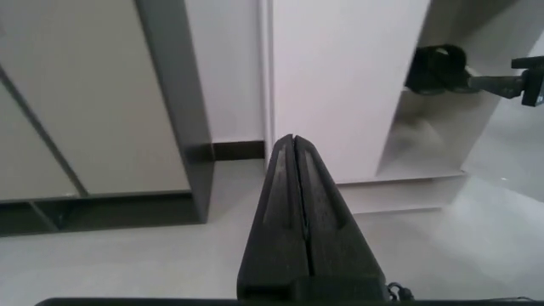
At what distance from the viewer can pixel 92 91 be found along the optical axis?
1.592ft

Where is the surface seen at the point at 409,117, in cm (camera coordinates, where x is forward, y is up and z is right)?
(82.9, 11.9, 41.8)

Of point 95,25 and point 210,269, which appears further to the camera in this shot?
point 210,269

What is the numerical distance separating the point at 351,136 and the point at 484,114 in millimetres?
304

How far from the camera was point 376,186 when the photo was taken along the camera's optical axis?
2.564 feet

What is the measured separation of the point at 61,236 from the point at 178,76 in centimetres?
54.5

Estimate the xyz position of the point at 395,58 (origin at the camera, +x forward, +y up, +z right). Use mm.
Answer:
(485, 175, 221)

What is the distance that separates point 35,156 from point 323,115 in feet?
1.943

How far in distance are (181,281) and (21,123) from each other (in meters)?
0.454

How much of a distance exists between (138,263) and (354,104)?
62.0 cm

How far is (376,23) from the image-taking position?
446mm

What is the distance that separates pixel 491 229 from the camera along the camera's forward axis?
28.43 inches

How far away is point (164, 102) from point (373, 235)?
23.33 inches

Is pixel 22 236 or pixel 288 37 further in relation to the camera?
pixel 22 236

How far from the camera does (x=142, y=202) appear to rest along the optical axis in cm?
76.7

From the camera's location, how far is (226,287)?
0.626 meters

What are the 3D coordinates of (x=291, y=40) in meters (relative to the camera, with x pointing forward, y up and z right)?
(0.455, 0.193, 0.035)

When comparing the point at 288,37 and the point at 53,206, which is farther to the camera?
the point at 53,206

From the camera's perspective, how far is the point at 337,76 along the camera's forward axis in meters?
0.499

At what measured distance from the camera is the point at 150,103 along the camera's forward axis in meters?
0.509

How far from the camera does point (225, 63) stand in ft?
2.469
